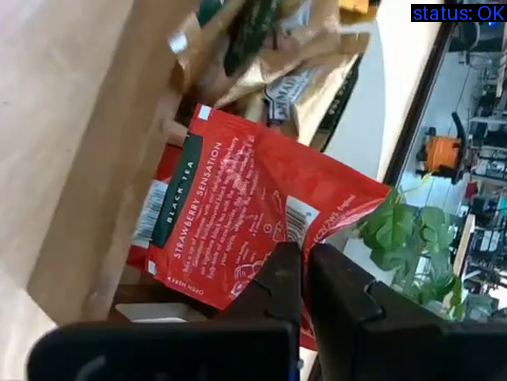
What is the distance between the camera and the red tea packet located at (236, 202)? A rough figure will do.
119 mm
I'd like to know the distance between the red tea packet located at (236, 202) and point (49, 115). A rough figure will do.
85 mm
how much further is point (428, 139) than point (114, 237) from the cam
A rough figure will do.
3419 mm
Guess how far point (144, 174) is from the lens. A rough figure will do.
122 mm
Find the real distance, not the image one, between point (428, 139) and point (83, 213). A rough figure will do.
3957 mm
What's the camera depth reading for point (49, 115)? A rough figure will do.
138 mm
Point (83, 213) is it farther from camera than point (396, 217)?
nope
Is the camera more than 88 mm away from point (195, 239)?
yep
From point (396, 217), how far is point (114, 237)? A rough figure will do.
294 mm
